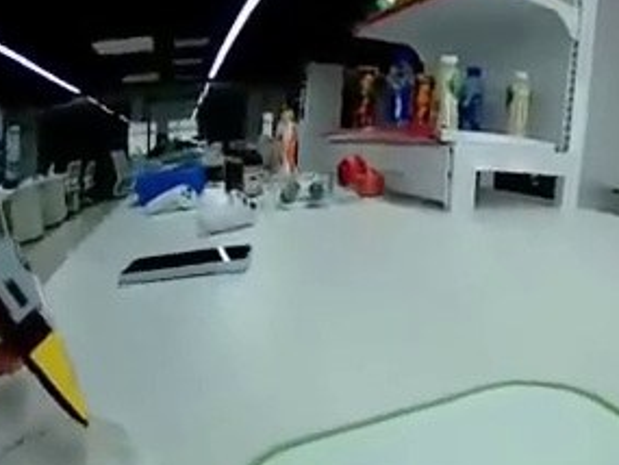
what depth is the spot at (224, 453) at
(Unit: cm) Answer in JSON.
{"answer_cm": 20}
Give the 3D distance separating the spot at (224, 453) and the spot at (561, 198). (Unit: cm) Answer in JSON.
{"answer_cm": 101}
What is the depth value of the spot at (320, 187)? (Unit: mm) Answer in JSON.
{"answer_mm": 962}
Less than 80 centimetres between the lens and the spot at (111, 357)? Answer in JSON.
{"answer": true}
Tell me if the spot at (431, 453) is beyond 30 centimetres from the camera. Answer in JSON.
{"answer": false}
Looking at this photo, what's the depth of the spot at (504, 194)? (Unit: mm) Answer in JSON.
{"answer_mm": 1177}
